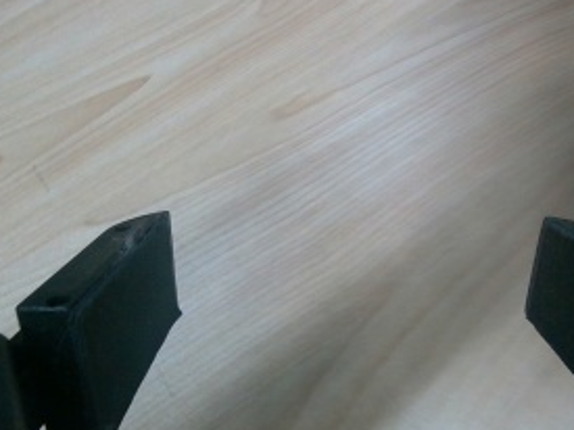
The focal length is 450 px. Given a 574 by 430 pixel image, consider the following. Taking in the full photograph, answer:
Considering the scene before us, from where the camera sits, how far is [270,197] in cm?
19.1

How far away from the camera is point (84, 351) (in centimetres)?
7.0

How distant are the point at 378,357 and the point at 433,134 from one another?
0.331ft

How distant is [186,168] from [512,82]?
0.16m

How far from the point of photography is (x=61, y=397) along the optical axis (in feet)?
0.23

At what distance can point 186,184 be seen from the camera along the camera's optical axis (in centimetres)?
19.4

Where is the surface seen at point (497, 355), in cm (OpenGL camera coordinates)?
(7.8, -5.2, -16.1)

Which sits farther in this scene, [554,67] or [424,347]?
[554,67]

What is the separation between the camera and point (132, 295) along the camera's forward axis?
0.282 feet

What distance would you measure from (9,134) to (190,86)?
82 mm

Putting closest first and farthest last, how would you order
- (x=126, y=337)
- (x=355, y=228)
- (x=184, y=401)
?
(x=126, y=337) < (x=184, y=401) < (x=355, y=228)

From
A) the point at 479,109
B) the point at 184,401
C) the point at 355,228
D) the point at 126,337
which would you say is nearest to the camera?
the point at 126,337

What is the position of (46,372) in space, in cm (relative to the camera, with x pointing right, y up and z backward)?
(-3.7, -2.4, -7.0)

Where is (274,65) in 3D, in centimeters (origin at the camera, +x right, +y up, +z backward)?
(-0.6, 7.1, -21.8)

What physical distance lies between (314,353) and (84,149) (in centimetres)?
13.2

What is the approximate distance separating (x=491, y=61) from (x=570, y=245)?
0.524 feet

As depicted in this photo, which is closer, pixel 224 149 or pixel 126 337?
pixel 126 337

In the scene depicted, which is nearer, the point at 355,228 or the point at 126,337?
the point at 126,337

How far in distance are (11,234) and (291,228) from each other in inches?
4.46

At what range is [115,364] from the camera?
0.258ft

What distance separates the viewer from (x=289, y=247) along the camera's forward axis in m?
0.18

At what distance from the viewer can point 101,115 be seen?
8.26 inches

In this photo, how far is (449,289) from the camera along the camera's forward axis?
6.78 inches
